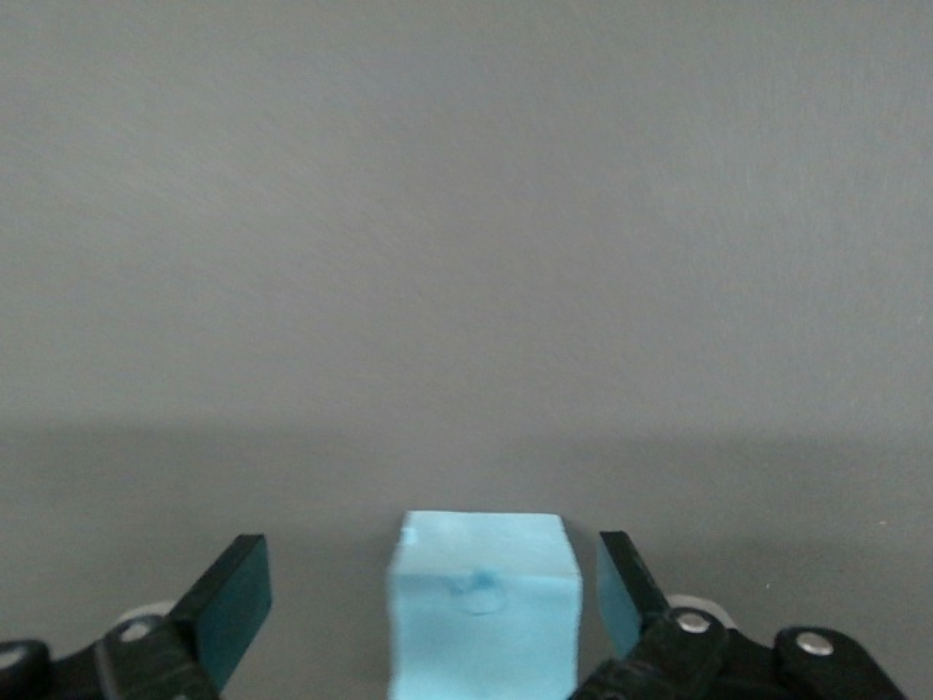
<question>How far should you strafe to line up with the blue block located at 481,601 in mm?</question>
<answer>Right 14 mm.</answer>
<question>what's the forward distance to the blue block located at 481,601 from the fingertips along the tool axis
Use mm.</question>
<answer>21 mm.</answer>
<question>up or down, end-effector frame, gripper line to the blue block located at 481,601, how far
Use mm.</question>
<answer>Down 21 mm.</answer>
